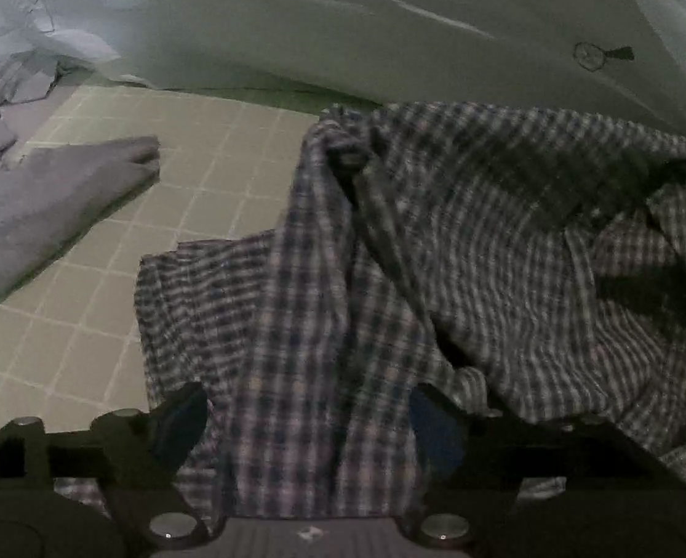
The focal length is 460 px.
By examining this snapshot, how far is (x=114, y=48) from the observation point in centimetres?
41.0

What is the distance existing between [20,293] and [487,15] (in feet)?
1.316

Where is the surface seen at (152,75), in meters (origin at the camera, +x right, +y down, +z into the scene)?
(-0.206, -0.225, 0.436)

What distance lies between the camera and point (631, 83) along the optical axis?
0.300 meters

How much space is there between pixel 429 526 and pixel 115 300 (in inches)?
10.64

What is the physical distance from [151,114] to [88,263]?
0.643ft

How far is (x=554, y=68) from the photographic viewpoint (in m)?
0.317

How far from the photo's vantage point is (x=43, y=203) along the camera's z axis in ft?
0.957

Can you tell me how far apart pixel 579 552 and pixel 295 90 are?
1.547ft

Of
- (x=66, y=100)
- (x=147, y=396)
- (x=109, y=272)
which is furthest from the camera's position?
(x=66, y=100)

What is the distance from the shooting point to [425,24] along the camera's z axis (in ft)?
1.044

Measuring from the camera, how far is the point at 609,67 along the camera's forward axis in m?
0.296

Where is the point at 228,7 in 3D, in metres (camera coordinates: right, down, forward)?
(-0.099, -0.243, 0.348)

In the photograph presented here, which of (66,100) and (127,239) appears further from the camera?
(66,100)

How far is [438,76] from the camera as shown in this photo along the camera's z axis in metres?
0.360

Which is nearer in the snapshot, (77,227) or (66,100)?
(77,227)

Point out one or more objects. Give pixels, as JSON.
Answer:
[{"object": "checked shirt", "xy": [525, 254]}]

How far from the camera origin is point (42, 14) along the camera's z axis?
36.5cm
